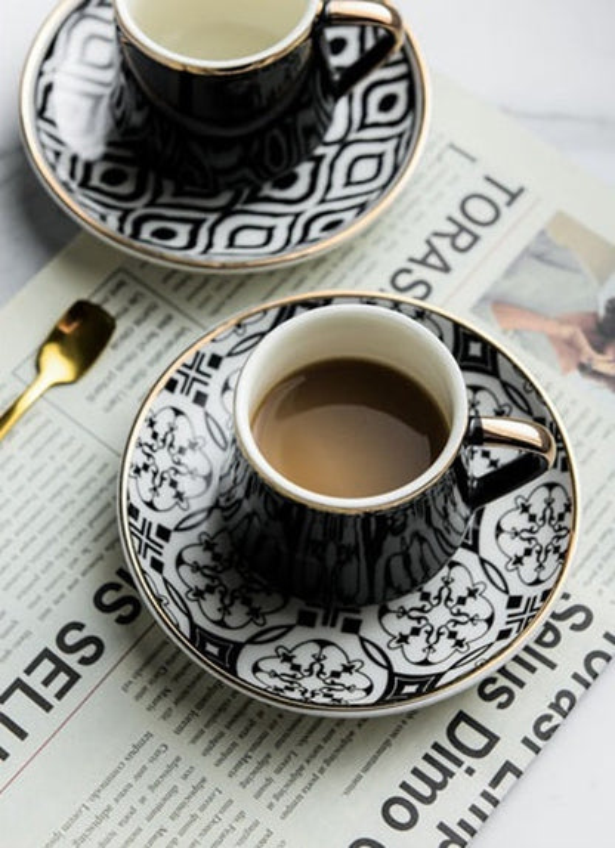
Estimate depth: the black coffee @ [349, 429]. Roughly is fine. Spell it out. Sixty-six centimetres
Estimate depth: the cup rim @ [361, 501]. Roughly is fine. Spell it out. Sixty-one centimetres
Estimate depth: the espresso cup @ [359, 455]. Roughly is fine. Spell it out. Sixty-five centimetres
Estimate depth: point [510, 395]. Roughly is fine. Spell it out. Sixty-eight centimetres
